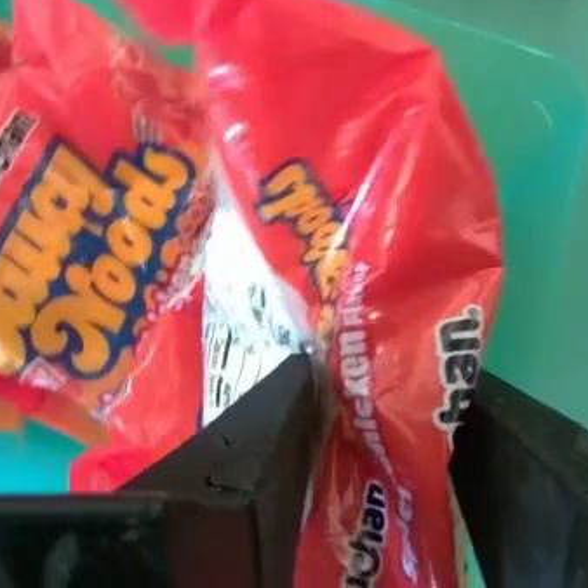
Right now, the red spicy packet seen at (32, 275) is 10 centimetres from the gripper tips.
